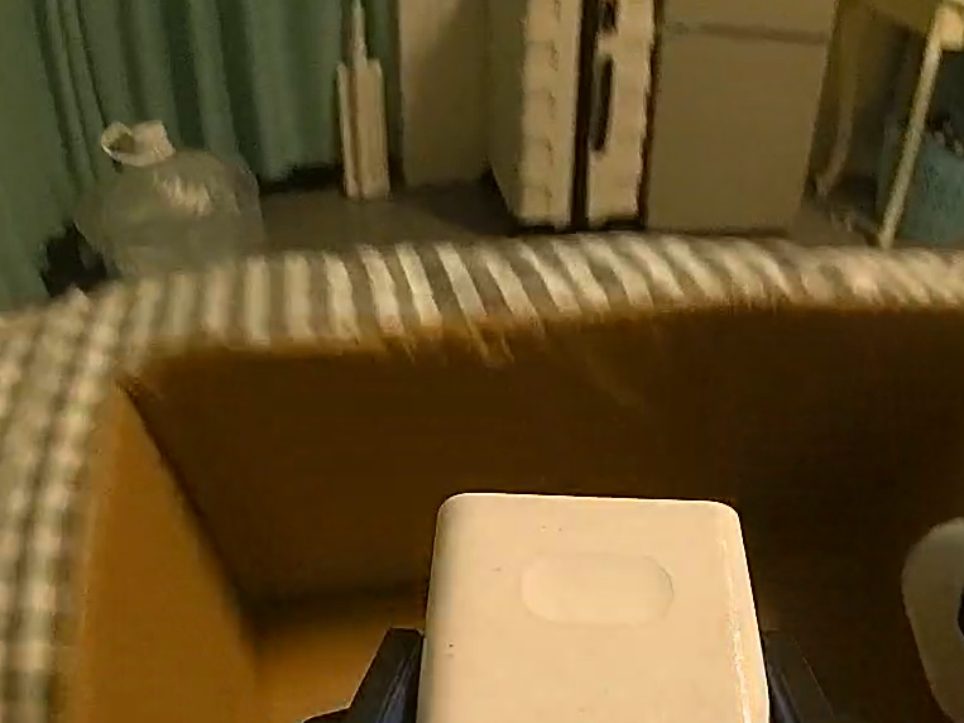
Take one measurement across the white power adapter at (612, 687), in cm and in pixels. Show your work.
Real size ~ 4.7 cm
Edges: (421, 680), (766, 694)
Apparent size = sqrt((766 - 421)**2 + (694 - 680)**2) = 345 px
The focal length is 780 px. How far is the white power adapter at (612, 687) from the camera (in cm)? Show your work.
Distance = focal length * real size / apparent size = 780 * 4.7 / 345 = 10.6 cm
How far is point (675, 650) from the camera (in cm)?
10.4
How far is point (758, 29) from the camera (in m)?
1.451
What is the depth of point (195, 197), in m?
1.206
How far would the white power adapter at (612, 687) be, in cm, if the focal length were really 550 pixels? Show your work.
Distance = focal length * real size / apparent size = 550 * 4.7 / 345 = 7.5 cm
